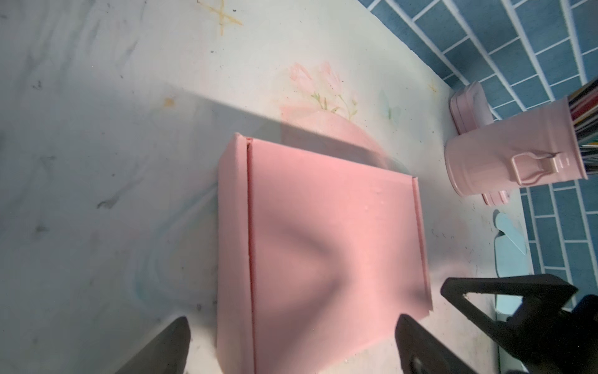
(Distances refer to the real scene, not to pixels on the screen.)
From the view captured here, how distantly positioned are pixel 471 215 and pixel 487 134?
126 mm

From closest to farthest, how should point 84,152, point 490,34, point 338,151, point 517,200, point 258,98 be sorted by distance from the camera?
1. point 84,152
2. point 258,98
3. point 338,151
4. point 490,34
5. point 517,200

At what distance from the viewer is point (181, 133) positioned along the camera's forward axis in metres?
0.122

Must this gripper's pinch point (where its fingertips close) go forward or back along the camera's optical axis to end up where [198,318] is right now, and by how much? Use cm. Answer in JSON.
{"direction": "forward", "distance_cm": 1.9}

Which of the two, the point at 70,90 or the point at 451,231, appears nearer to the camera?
the point at 70,90

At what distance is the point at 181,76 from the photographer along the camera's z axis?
0.126 m

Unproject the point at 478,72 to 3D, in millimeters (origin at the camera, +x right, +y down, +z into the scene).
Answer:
(344, -225, 384)

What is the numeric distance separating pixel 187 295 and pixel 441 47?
1.537 feet

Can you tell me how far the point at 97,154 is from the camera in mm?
101

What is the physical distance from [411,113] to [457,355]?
29.2cm

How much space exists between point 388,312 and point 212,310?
0.113 m

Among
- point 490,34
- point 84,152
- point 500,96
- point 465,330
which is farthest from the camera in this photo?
point 500,96

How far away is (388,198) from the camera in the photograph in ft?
0.519

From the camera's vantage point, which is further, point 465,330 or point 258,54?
point 465,330

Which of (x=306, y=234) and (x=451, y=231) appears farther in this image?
(x=451, y=231)

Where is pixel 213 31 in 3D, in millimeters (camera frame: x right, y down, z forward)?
(-53, -109, 142)

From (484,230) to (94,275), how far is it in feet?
1.675

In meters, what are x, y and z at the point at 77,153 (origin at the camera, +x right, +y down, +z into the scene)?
(-0.099, -0.022, 0.097)

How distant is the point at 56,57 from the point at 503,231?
635 millimetres

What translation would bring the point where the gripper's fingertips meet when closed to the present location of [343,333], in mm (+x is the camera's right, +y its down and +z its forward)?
(30, 17, 24)

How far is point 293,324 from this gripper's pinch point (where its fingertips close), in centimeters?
0.8

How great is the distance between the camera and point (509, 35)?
12.47 inches

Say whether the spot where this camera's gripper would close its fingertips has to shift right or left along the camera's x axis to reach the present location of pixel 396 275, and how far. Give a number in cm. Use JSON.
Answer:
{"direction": "right", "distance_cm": 7.7}

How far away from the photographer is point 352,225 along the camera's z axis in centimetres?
13.3

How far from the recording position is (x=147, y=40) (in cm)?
11.9

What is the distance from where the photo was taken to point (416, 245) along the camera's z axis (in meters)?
0.170

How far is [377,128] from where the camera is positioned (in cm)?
23.3
